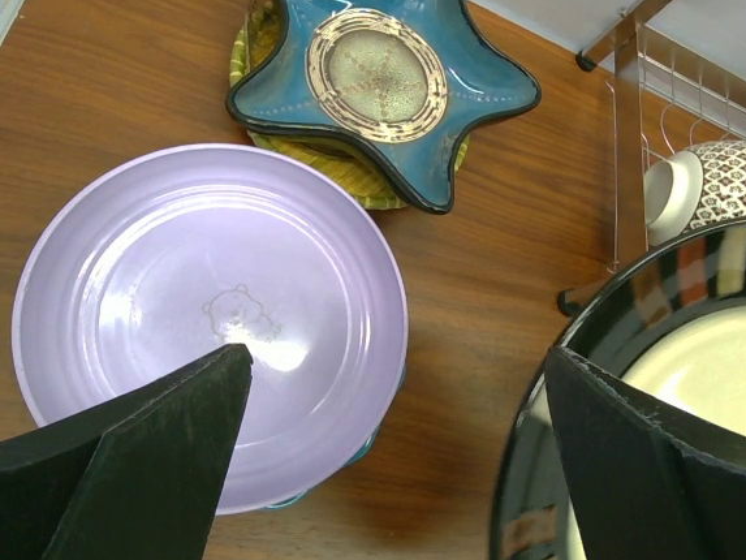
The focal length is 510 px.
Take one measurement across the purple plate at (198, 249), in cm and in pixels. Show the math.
Physical size ~ 19.6 cm
Edges: (44, 233), (389, 401)
Size in the image = sqrt((389 - 44)**2 + (401 - 233)**2) = 384 px
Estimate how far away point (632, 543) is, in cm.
8.9
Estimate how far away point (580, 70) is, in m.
0.506
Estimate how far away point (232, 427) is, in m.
0.133
